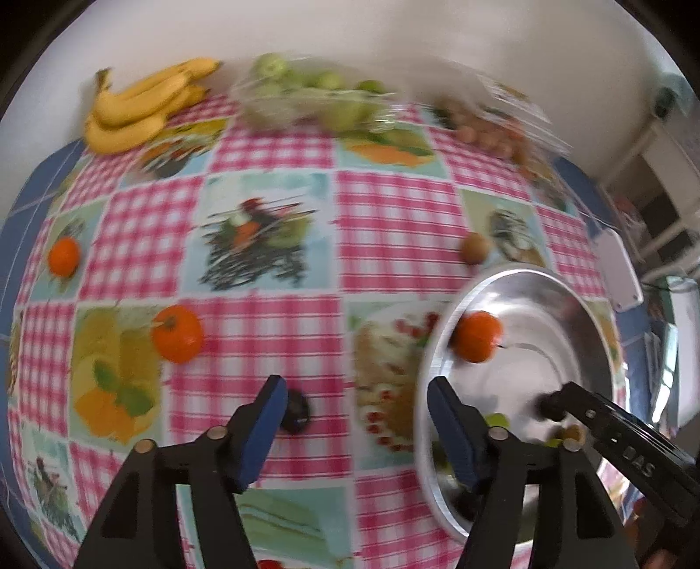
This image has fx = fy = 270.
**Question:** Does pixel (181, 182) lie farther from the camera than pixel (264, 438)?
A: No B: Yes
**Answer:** B: Yes

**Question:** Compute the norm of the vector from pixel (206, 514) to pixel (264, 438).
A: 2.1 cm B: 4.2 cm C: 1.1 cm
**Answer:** B: 4.2 cm

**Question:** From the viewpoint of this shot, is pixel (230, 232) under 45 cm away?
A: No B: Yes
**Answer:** B: Yes

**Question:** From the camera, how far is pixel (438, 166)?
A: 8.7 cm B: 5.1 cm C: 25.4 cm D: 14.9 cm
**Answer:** C: 25.4 cm

